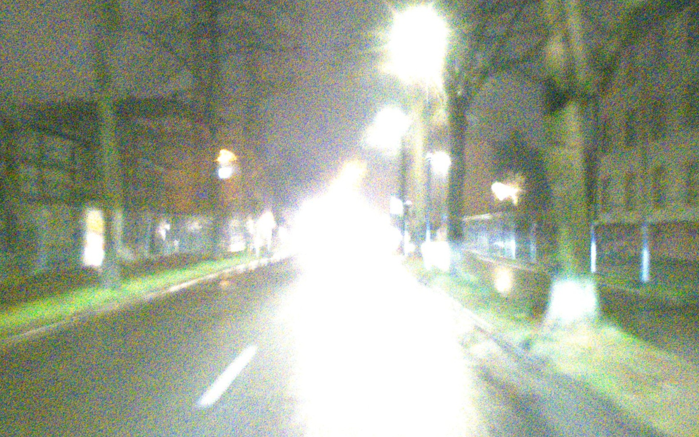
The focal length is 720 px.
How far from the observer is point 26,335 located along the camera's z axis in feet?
35.2

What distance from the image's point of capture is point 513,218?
30661 mm

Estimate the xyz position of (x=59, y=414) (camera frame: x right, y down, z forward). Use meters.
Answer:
(-2.44, 1.58, 6.13)

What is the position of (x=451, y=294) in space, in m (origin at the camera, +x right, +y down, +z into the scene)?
(2.36, 1.69, 16.66)

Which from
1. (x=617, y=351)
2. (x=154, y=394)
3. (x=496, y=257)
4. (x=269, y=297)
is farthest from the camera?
(x=496, y=257)

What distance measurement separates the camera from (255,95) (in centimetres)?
3069

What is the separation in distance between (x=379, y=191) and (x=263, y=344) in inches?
1629

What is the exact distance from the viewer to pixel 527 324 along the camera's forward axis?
403 inches

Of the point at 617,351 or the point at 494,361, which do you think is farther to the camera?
the point at 494,361

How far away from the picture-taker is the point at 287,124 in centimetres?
3100

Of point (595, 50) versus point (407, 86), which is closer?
point (595, 50)

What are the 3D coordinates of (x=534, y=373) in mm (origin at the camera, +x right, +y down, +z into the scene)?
(2035, 1630, 7823)

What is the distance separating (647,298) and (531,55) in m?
7.91

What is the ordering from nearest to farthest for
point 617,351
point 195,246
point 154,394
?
point 154,394 < point 617,351 < point 195,246

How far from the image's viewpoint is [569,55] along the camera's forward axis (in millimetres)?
9437

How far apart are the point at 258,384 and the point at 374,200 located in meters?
44.2

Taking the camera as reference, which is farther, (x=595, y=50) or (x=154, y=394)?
(x=595, y=50)

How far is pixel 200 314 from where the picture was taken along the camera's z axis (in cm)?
1323

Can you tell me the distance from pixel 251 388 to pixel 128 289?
1009 centimetres

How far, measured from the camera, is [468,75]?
69.0 feet

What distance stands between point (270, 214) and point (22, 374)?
36.8 meters

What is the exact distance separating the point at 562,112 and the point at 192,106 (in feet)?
69.8

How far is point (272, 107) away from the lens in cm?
3081
